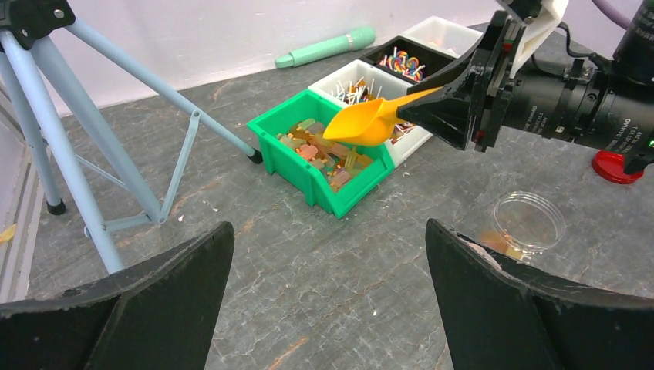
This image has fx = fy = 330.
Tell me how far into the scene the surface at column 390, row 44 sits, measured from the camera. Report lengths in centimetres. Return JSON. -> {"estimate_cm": 61.3}
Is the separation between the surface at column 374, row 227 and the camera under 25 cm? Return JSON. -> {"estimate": false}
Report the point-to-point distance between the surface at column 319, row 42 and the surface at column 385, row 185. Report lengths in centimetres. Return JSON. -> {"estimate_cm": 41.0}
